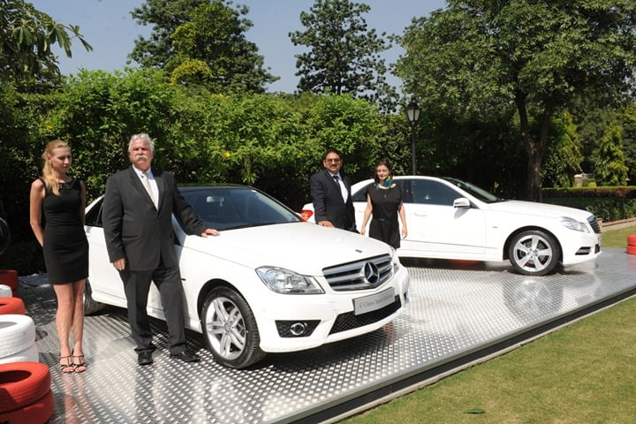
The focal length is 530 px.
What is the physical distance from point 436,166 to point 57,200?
14.2m

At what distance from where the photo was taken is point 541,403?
3672 millimetres

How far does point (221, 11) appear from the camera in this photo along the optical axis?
37.9 meters

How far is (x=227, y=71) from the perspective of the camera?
129ft

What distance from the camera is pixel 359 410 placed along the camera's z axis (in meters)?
3.63

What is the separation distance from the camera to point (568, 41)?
1462cm

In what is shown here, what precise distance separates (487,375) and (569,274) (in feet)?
13.5

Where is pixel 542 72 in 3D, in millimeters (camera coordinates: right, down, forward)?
(6145, -3803, 14547)

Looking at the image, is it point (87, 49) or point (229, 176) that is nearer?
point (87, 49)

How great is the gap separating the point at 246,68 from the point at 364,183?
3465cm

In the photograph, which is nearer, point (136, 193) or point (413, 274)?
point (136, 193)

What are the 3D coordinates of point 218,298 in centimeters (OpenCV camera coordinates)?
(-79, 68, 422)

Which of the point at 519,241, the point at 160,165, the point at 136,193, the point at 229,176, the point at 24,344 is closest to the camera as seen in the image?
the point at 24,344

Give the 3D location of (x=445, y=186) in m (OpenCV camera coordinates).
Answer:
(2.02, -0.40, 8.44)

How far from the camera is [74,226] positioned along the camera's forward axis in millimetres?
4176

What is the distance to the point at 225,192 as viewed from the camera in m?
5.43

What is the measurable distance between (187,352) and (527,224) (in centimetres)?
524

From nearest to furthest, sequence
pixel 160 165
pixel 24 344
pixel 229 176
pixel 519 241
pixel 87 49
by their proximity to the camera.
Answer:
pixel 24 344
pixel 87 49
pixel 519 241
pixel 160 165
pixel 229 176

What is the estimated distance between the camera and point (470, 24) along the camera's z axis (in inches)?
639

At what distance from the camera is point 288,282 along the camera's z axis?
3973mm

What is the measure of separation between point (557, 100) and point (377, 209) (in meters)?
12.9

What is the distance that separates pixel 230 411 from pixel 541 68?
1378cm
